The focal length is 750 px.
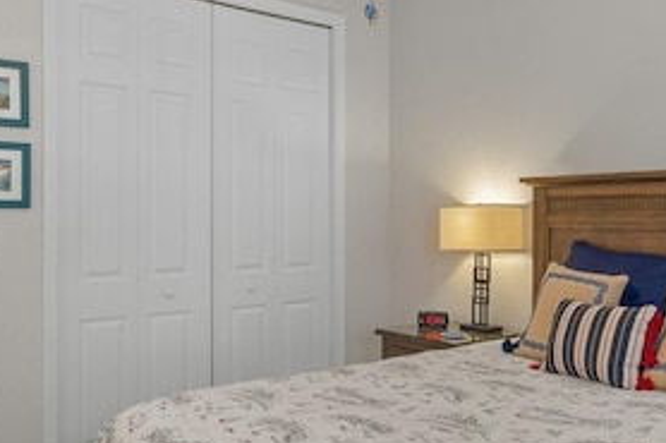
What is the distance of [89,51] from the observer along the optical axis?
3733mm

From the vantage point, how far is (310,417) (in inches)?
79.5

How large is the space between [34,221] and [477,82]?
7.40 feet

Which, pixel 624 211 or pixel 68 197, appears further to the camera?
pixel 68 197

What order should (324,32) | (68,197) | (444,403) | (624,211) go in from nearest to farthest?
(444,403) < (624,211) < (68,197) < (324,32)

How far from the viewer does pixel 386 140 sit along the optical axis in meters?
4.66

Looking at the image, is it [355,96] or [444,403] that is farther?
[355,96]

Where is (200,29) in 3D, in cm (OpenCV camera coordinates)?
(-66, -98, 403)

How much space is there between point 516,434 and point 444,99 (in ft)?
8.85

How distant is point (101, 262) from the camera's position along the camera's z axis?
3769 millimetres

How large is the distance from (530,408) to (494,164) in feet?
6.58

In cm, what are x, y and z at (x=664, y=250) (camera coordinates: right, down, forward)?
(136, 12, 291)

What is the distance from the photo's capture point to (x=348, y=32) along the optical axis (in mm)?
4523

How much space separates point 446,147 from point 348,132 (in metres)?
0.64

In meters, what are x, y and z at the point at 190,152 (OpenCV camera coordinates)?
(-0.71, -0.35, 4.01)

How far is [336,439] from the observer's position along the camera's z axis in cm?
182

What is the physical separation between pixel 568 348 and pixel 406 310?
2063 millimetres

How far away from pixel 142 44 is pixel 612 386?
276cm

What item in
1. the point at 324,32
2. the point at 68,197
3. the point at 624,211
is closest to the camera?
the point at 624,211

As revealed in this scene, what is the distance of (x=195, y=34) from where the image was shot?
402 centimetres

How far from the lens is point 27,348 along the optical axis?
11.5 feet

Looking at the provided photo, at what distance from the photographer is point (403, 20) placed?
15.0 ft

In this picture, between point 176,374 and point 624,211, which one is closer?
point 624,211
